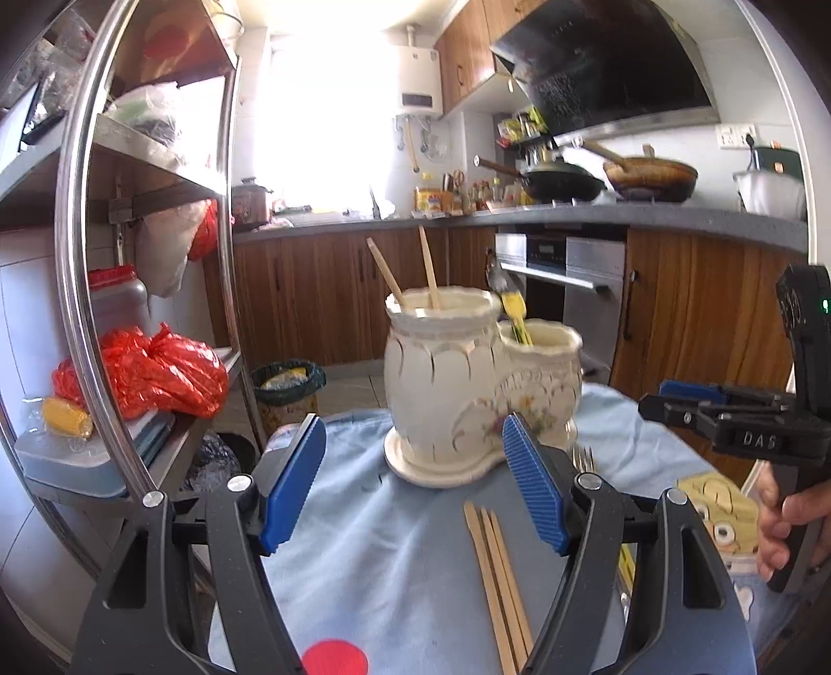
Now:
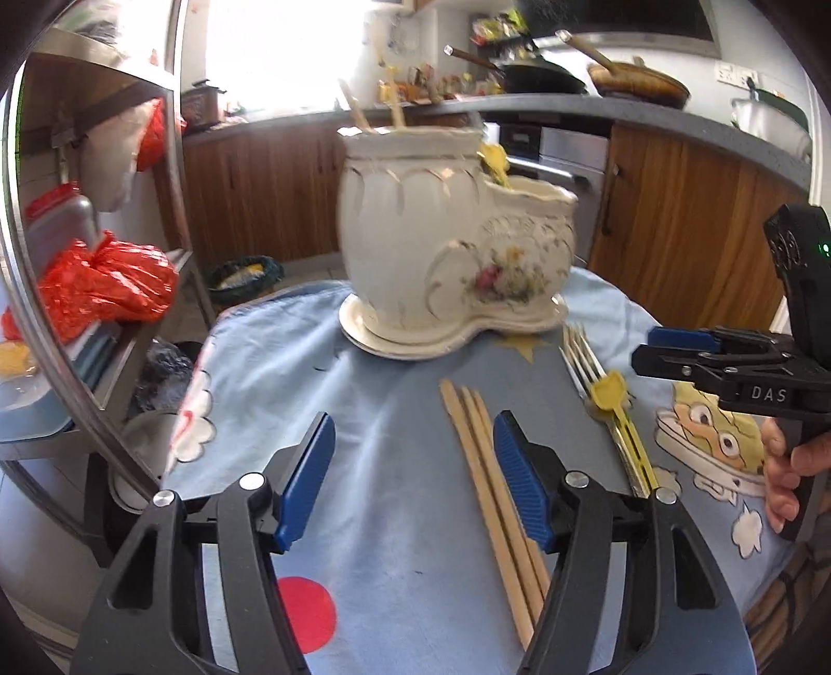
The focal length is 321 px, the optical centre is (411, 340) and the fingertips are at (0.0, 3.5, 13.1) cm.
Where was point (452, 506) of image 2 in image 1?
[465, 598]
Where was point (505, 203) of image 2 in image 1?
[519, 358]
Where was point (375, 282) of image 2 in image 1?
[412, 424]
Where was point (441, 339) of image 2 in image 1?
[466, 469]
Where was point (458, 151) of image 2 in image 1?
[479, 327]
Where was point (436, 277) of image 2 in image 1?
[461, 427]
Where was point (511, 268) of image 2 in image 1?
[523, 412]
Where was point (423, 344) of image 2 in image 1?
[450, 474]
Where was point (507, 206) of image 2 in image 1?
[521, 361]
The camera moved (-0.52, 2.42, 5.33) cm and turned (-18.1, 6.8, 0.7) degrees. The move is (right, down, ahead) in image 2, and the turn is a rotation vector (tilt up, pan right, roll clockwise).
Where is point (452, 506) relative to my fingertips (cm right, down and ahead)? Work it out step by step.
Same point in image 1: (465, 598)
Lens distortion: too large to triangulate
Depth by eye ≈ 13.7 cm
Right of the camera ≈ 1.9 cm
Down from the camera ≈ 7.9 cm
Offset = (right, down, depth) - fingertips = (1.9, 7.9, 13.7) - (0.0, 3.5, 13.1) = (1.9, 4.4, 0.6) cm
Between the fingers? no
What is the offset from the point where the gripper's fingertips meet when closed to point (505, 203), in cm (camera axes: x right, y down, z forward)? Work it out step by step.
Same point in image 1: (519, 358)
Lens distortion: too large to triangulate
Depth by eye ≈ 18.2 cm
Right of the camera ≈ 5.9 cm
Down from the camera ≈ -8.6 cm
Offset = (right, down, depth) - fingertips = (5.9, -8.6, 18.2) - (0.0, 3.5, 13.1) = (5.9, -12.1, 5.1) cm
Between the fingers? no
